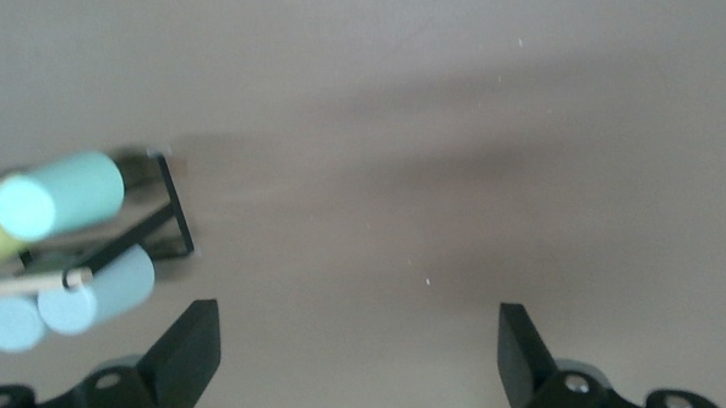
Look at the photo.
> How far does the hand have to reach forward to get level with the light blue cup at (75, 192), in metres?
0.28 m more.
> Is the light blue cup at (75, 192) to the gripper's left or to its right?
Looks like left.
